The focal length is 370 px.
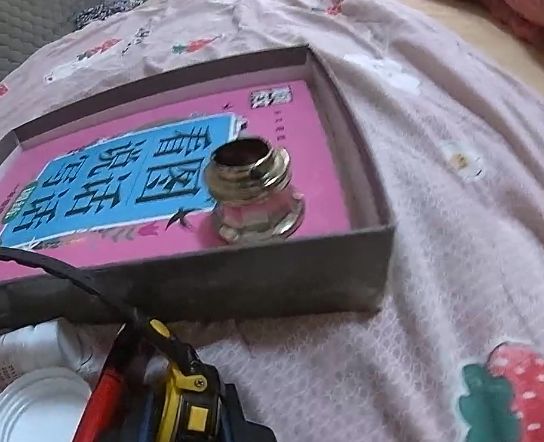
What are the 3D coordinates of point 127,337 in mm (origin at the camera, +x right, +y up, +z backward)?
(-51, -41, -119)

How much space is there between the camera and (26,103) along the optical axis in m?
0.465

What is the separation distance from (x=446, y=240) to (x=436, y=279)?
2.5 centimetres

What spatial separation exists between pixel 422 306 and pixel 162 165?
16.9 centimetres

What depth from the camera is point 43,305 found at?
0.134 m

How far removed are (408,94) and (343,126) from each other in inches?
4.71

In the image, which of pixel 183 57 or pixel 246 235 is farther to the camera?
pixel 183 57

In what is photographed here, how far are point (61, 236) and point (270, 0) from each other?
620 mm

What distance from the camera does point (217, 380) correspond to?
9.9 centimetres

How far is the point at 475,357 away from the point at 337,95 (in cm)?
15.2

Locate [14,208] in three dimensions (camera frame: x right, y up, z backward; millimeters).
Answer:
(-194, 19, -232)

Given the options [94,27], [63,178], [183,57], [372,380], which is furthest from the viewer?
[94,27]

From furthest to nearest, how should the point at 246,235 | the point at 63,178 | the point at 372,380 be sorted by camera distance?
the point at 63,178 > the point at 246,235 > the point at 372,380

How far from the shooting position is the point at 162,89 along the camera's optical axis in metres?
0.299

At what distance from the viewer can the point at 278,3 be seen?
1.953ft

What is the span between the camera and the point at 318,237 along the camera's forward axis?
0.112 meters

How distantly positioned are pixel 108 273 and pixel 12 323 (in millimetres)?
82

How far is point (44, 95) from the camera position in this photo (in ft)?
1.531

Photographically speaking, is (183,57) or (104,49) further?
(104,49)

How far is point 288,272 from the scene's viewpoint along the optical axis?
0.121 metres

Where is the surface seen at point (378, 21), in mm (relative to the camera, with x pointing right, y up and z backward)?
(151, 264, -418)

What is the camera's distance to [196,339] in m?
0.133

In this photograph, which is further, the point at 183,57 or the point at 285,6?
the point at 285,6
